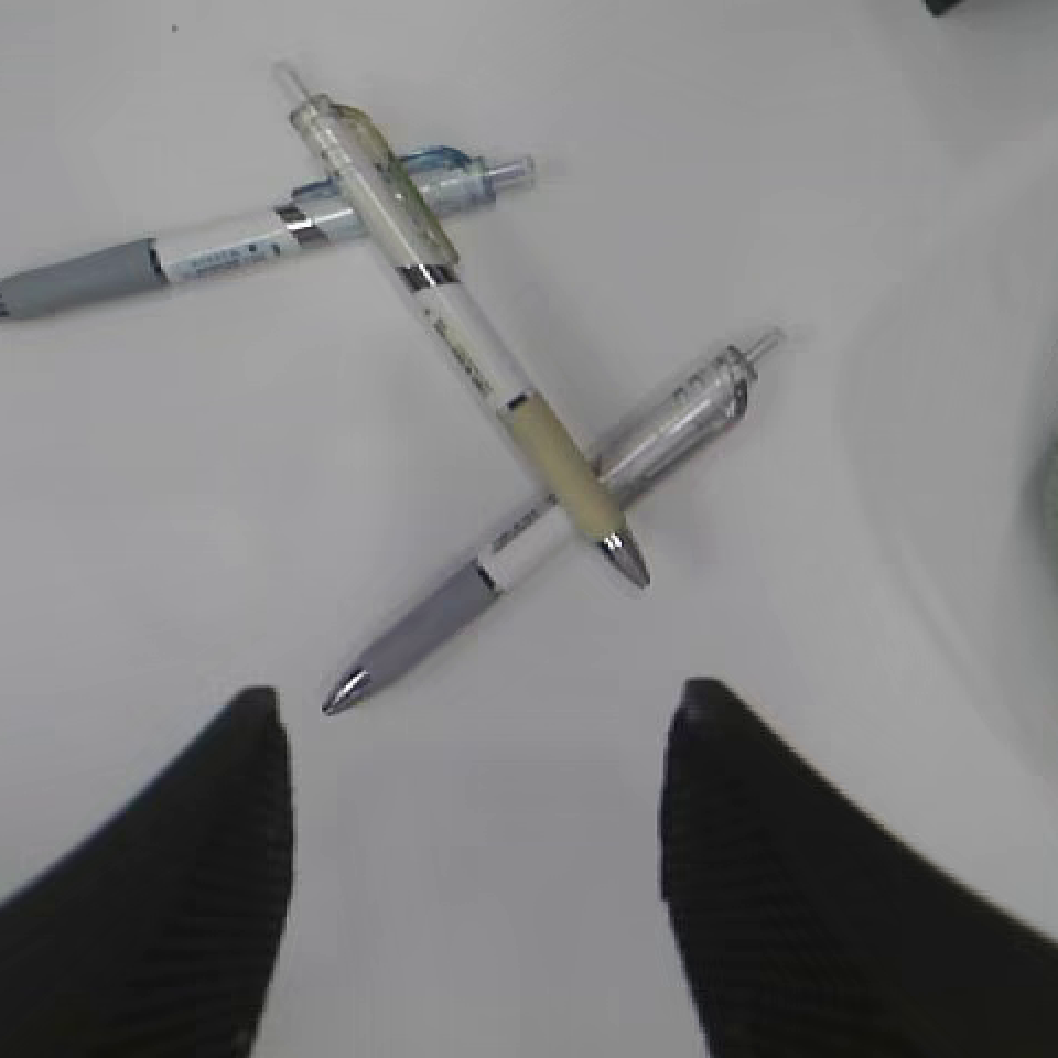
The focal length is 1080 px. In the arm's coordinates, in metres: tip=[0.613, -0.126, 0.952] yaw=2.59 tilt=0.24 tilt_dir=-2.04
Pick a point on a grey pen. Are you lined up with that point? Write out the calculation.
Grey pen: pixel (706, 406)
Going straight down, the gripper lands at: (472, 471)
Error right in the picture ≈ 0.059 m
Error up in the picture ≈ 0.017 m
Picture right, in the arm's axes = (cos(yaw), sin(yaw)) = (cos(2.59), sin(2.59)) = (-0.852, 0.524)
Picture up, in the arm's axes = (-sin(yaw), cos(yaw)) = (-0.524, -0.852)
Move = error right × picture right + error up × picture up = 0.059 × (-0.852, 0.524) + 0.017 × (-0.524, -0.852) = (-0.059, 0.016) m
Target = tip + move = (0.613, -0.126) + (-0.059, 0.016) = (0.554, -0.110) m
Distance to move = √((-0.059)² + 0.016²) = 0.061 m
Lined up (within 0.02 m)? 0.061 ≥ 0.02, so no
